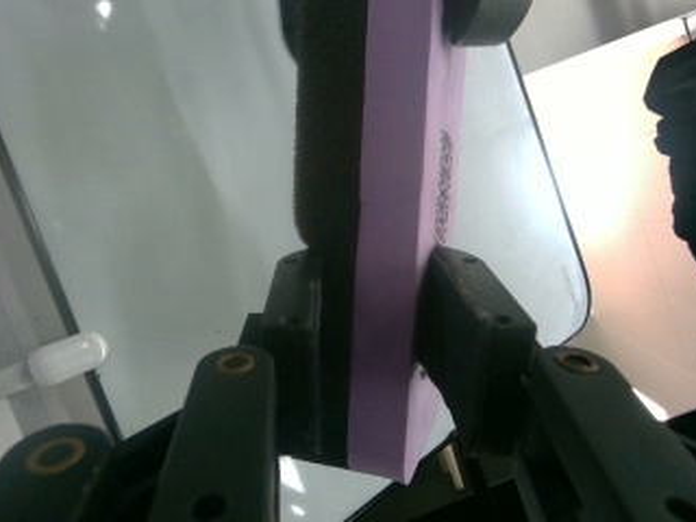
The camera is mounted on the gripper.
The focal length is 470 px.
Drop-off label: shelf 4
Q: From this vantage point, how far off is the eraser at 394,164 (meters)?
A: 0.09 meters
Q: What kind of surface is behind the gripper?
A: A glossy whiteboard
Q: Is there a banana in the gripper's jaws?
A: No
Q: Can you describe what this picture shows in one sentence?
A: A black robot gripper holds a purple block with a dark, felt-like layer, resembling a whiteboard eraser, in front of a glossy whiteboard.
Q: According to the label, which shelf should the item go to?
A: Shelf 4
Q: Please report the distance between the lens and the surface at 414,299. Give it in meters.
A: 0.09 meters
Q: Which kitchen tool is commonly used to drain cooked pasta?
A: A colander
